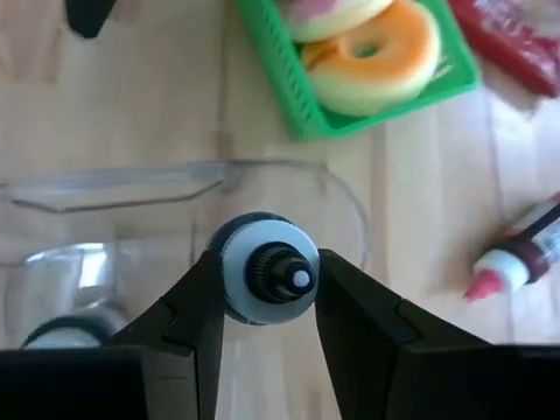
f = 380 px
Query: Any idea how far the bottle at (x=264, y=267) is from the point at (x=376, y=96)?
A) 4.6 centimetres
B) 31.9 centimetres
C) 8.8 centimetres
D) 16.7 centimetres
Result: D
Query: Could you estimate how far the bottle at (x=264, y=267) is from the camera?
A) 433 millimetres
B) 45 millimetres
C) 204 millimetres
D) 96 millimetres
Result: D
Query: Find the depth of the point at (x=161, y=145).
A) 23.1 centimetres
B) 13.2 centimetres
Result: A
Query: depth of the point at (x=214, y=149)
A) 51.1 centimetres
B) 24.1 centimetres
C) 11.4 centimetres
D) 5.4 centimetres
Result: B
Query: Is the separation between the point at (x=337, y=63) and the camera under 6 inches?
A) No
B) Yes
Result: A
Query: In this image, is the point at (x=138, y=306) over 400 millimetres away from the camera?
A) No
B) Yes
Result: A
